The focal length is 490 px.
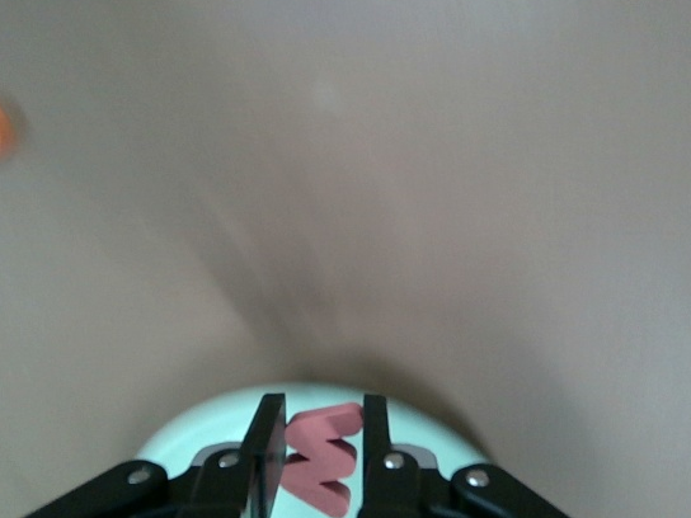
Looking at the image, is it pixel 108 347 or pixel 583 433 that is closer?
pixel 583 433

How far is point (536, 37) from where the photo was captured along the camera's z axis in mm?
169

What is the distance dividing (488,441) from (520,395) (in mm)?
25

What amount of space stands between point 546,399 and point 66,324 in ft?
0.716

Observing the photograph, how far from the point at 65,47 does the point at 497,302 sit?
8.07 inches

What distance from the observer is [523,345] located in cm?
19.7

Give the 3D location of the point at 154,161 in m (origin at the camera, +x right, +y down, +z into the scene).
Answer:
(-0.080, -0.041, 0.207)

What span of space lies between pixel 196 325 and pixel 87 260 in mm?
58

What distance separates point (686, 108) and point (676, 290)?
66mm

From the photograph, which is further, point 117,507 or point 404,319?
point 404,319

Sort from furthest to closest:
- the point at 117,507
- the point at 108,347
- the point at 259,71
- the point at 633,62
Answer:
the point at 108,347, the point at 259,71, the point at 633,62, the point at 117,507

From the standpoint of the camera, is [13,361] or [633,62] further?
[13,361]

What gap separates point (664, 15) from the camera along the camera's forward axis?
0.527 ft

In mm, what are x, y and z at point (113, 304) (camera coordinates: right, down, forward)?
(-106, 20, 227)

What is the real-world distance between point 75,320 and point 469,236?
0.184 metres

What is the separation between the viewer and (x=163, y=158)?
206 mm

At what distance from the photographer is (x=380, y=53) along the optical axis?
0.180 m

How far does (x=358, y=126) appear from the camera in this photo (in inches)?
7.41

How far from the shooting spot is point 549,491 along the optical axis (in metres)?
0.210

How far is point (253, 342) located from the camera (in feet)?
0.715

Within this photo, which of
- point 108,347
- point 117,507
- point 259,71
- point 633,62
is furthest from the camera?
point 108,347

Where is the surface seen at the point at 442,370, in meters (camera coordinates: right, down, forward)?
(0.041, 0.046, 0.205)

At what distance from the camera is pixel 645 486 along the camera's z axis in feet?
0.662
